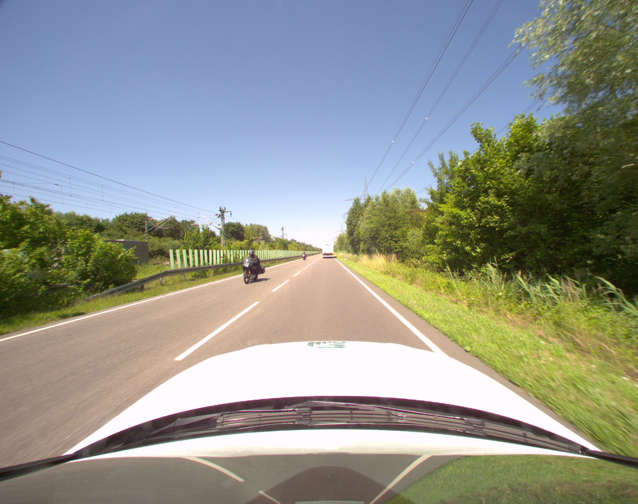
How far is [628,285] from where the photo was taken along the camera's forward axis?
746 centimetres

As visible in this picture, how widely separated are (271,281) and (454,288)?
8658mm

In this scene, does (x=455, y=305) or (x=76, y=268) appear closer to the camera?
(x=455, y=305)

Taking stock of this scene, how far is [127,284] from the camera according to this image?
1167 centimetres

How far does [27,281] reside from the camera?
653 cm

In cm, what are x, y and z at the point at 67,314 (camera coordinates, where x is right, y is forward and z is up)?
(-672, 627, -165)

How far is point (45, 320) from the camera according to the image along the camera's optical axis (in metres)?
5.64

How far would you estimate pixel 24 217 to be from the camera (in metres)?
9.06

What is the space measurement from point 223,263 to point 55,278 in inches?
502

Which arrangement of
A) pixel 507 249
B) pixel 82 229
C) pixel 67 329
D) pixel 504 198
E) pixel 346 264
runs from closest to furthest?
pixel 67 329
pixel 504 198
pixel 507 249
pixel 82 229
pixel 346 264

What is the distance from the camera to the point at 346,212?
152 ft

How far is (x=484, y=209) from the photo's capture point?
358 inches

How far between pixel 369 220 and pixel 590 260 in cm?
2505

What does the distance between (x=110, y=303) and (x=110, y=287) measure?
10.3ft

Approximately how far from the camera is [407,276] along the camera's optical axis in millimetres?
12225

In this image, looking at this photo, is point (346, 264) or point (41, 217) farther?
point (346, 264)

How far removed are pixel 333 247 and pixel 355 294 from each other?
1848 inches

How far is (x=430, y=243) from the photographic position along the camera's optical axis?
16.2 metres

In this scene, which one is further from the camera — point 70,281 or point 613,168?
point 70,281

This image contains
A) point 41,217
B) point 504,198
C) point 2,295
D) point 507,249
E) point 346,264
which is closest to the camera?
point 2,295

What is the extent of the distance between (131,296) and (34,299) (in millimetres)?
2642

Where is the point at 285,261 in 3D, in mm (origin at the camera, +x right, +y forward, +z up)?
(-6171, 38692, -1688)

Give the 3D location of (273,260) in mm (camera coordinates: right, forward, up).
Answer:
(-7064, 33694, -1357)
